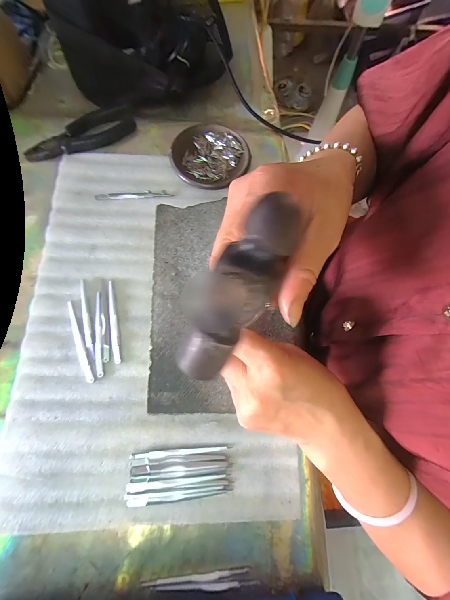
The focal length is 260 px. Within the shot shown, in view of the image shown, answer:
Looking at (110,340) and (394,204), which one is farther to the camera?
(110,340)

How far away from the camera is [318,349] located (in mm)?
288

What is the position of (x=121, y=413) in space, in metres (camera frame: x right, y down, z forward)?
(-0.116, 0.128, 0.290)

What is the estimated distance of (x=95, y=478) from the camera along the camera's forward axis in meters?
0.274

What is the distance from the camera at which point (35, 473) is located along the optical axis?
27.1 centimetres

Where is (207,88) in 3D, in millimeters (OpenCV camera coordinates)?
(-30, -351, 427)

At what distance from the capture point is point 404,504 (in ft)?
0.644

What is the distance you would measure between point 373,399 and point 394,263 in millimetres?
109

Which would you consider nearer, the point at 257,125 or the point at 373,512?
the point at 373,512

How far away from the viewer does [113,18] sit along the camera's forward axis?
0.386 m

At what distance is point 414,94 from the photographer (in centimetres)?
21.8

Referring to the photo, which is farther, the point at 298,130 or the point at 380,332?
the point at 298,130

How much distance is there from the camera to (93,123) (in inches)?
15.35

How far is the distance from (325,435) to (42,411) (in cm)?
29.3

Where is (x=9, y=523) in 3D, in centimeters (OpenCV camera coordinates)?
(-21.6, 22.3, 25.7)

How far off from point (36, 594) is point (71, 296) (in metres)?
0.297

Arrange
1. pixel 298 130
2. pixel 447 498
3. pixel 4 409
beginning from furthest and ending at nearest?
1. pixel 298 130
2. pixel 4 409
3. pixel 447 498

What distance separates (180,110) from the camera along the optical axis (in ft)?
1.393

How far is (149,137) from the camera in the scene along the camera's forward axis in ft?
1.314

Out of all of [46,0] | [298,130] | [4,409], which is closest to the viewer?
[4,409]

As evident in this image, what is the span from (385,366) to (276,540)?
0.749 ft

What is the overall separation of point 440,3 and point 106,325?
1669 millimetres

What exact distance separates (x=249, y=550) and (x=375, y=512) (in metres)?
0.151
